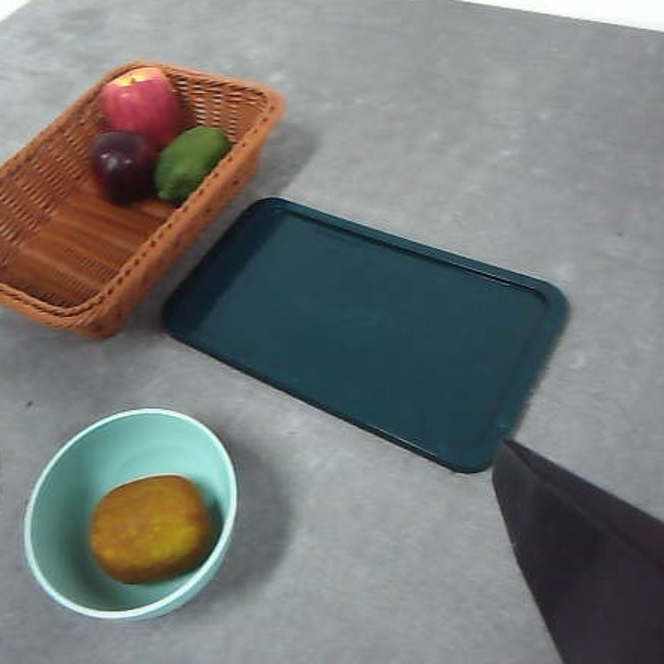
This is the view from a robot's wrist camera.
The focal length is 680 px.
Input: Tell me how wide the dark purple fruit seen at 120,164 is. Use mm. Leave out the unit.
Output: 51
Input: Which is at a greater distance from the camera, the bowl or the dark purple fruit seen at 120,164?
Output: dark purple fruit
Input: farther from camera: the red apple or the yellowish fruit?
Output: red apple
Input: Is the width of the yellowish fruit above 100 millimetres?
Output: No
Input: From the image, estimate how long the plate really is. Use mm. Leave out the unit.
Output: 268
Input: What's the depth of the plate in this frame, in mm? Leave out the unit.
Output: 492
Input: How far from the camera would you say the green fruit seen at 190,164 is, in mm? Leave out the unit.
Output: 558
